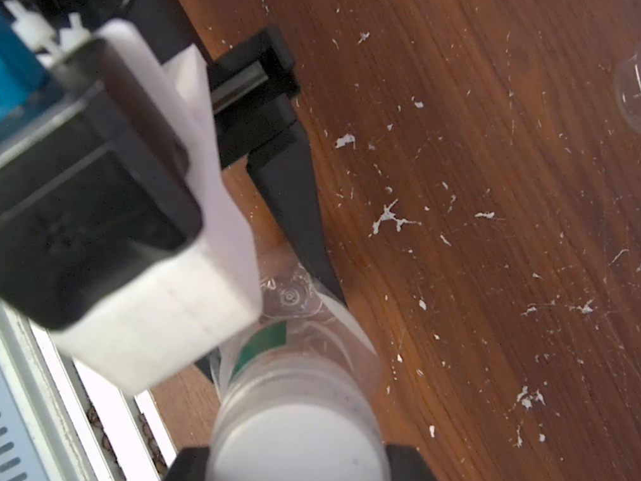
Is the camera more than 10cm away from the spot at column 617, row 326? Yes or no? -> Yes
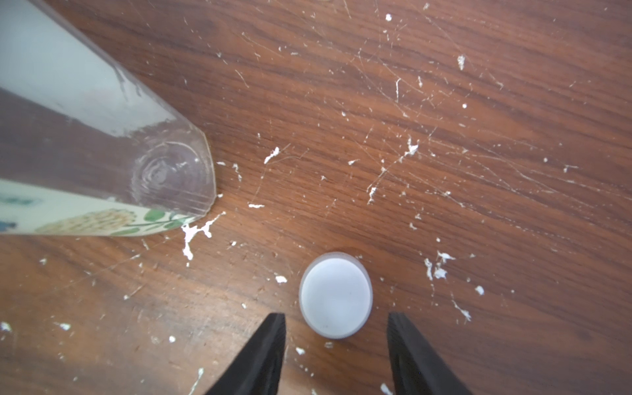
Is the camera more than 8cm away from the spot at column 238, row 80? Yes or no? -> Yes
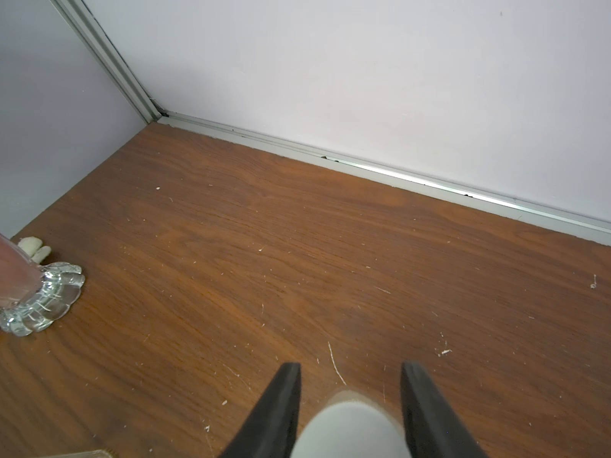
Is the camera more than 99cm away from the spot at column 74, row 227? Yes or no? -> No
